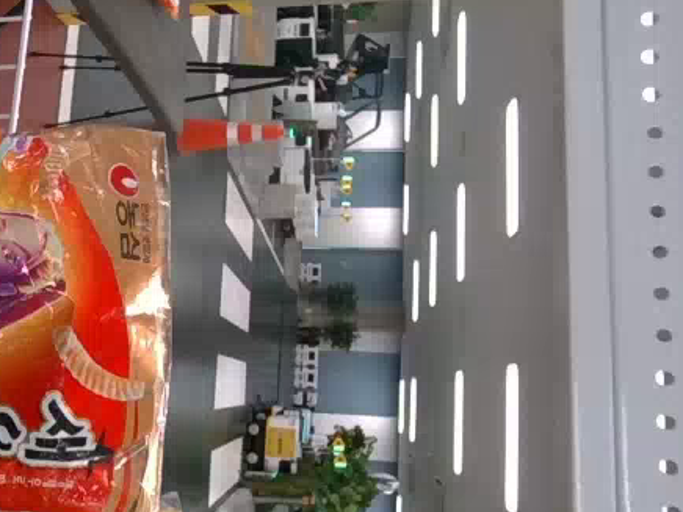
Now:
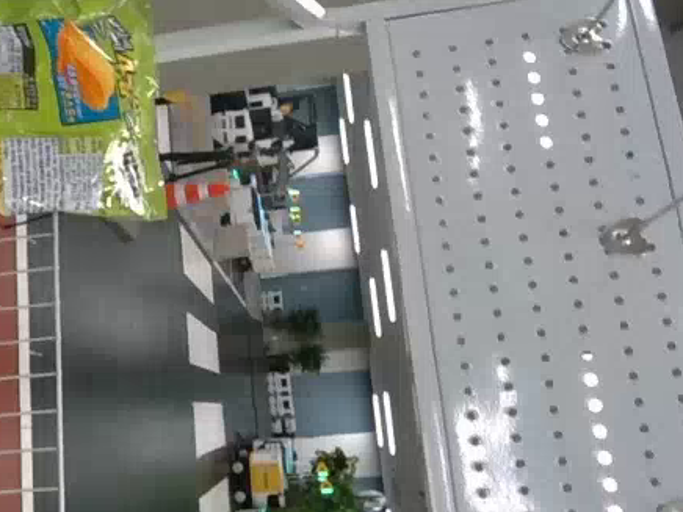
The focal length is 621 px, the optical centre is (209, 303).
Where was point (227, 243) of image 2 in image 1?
[273, 202]
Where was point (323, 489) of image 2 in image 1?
[337, 463]
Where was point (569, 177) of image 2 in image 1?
out of view
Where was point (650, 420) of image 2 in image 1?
out of view
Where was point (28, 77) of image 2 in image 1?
out of view
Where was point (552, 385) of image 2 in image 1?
out of view
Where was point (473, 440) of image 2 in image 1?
[647, 143]
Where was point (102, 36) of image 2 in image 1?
out of view
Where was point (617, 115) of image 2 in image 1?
out of view
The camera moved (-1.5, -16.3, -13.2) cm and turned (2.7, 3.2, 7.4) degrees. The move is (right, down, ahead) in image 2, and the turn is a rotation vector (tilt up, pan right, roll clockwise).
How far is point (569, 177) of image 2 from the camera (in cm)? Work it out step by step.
Same point in image 1: out of view, so can't triangulate
Depth by eye ~ 41.2 cm
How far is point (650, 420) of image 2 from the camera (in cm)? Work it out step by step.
Same point in image 1: out of view, so can't triangulate
Depth by eye ~ 37.9 cm
